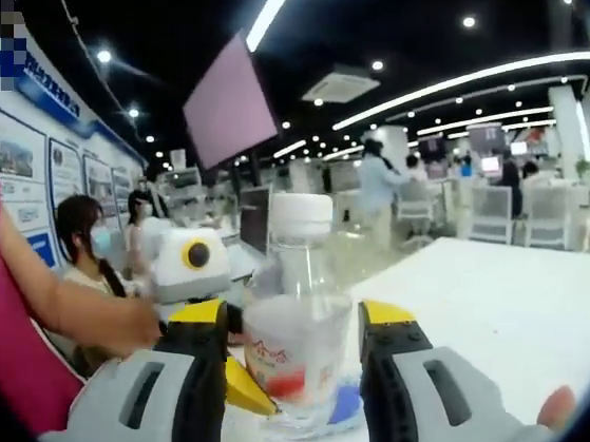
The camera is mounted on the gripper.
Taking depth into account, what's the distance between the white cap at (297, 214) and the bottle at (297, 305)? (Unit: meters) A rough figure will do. The distance is about 0.04 m.
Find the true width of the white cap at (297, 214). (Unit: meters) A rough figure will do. Approximately 0.02 m.
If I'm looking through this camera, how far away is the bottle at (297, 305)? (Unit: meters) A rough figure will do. It's about 0.10 m away.
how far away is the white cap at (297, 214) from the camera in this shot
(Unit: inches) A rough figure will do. Looks like 4 in.
